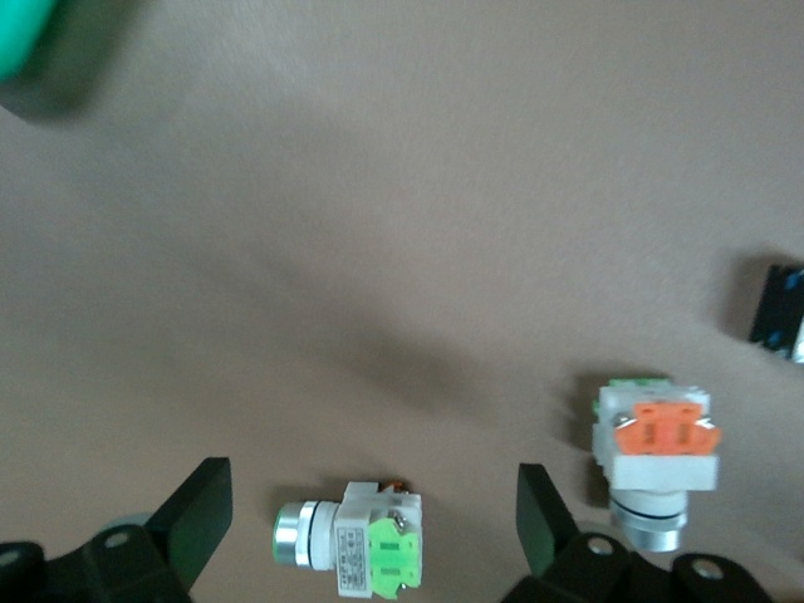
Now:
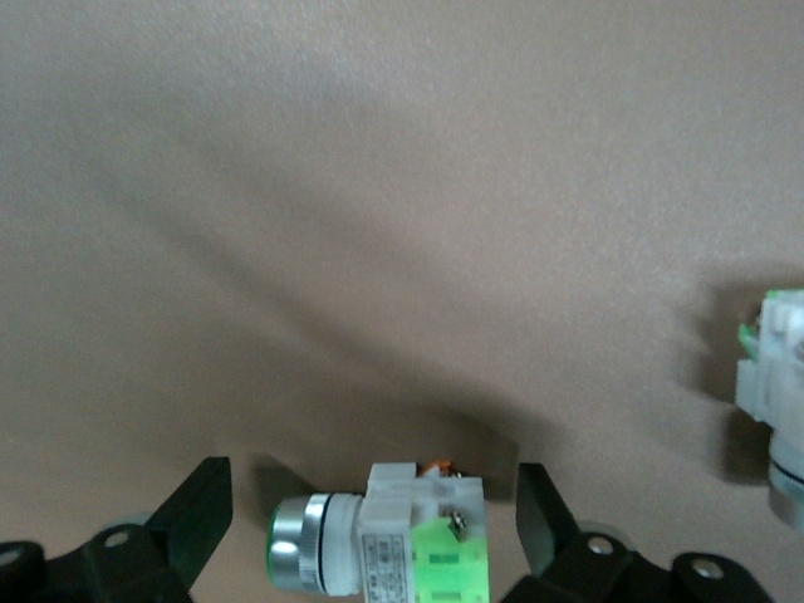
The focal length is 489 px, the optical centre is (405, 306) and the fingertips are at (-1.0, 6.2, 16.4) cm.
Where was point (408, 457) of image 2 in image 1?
[374, 479]
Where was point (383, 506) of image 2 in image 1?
[352, 510]
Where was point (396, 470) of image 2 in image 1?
[364, 487]
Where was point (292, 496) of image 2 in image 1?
[292, 502]
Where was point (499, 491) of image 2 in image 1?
[431, 504]
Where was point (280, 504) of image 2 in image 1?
[284, 506]
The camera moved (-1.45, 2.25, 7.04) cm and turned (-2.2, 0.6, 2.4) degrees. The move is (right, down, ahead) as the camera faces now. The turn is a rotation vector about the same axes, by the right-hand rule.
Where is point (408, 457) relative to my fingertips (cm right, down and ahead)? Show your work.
Match in image 1: (374, 479)
Lens distortion: small
Corrected for the turn = (374, 479) rotated by (2.2, -0.6, -2.4) degrees = (376, 459)
Shift in x = 376 - 408 = -32 px
Pixels from centre = 376 - 405 = -29 px
Depth = (focal length · move right - pixels from centre · move ahead) / shift = (489 · (-1.45) - (-29) · 7.04) / (-32) = (-709.05 - (-204.16)) / (-32) = -504.89 / (-32) = 15.8 cm
Right of the camera = (x - centre x) · depth / focal length = (408 - 405) · 15.8 / 489 = 0.1 cm
Down from the camera = (y - centre y) · depth / focal length = (457 - 306) · 15.8 / 489 = 4.9 cm
Offset = (right, down, depth) - fingertips = (0.1, 4.9, 15.8) - (-1.0, 6.2, 16.4) = (1.1, -1.3, -0.6) cm
Between the fingers? maybe
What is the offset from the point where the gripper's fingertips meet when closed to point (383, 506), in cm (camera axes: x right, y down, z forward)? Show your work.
Match in image 1: (352, 510)
Lens distortion: small
Corrected for the turn = (352, 510) rotated by (2.2, -0.6, -2.4) degrees = (356, 491)
Shift in x = 356 - 383 = -27 px
Pixels from centre = 356 - 405 = -49 px
Depth = (focal length · move right - pixels from centre · move ahead) / shift = (489 · (-1.45) - (-49) · 7.04) / (-27) = (-709.05 - (-344.96)) / (-27) = -364.09 / (-27) = 13.5 cm
Right of the camera = (x - centre x) · depth / focal length = (383 - 405) · 13.5 / 489 = -0.6 cm
Down from the camera = (y - centre y) · depth / focal length = (506 - 306) · 13.5 / 489 = 5.5 cm
Offset = (right, down, depth) - fingertips = (-0.6, 5.5, 13.5) - (-1.0, 6.2, 16.4) = (0.4, -0.7, -2.9) cm
Between the fingers? maybe
